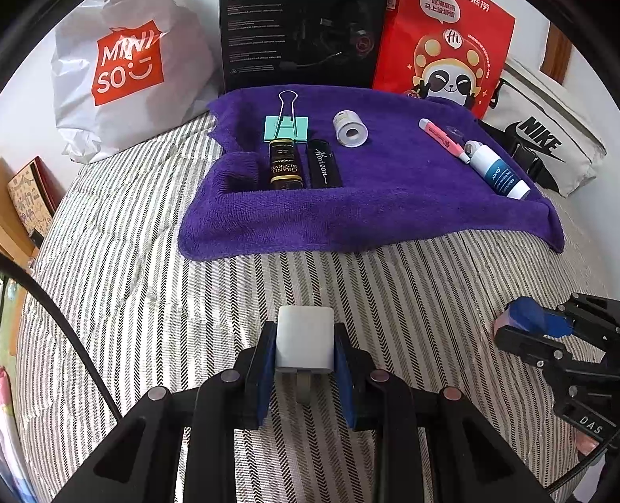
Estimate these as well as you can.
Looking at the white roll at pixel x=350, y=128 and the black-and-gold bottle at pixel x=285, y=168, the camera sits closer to the black-and-gold bottle.
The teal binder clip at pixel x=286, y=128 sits 8.4 inches from the camera.
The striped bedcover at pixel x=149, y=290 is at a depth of 5.2 inches.
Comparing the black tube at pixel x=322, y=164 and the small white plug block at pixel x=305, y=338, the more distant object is the black tube.
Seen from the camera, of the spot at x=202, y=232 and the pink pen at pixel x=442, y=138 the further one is the pink pen at pixel x=442, y=138.
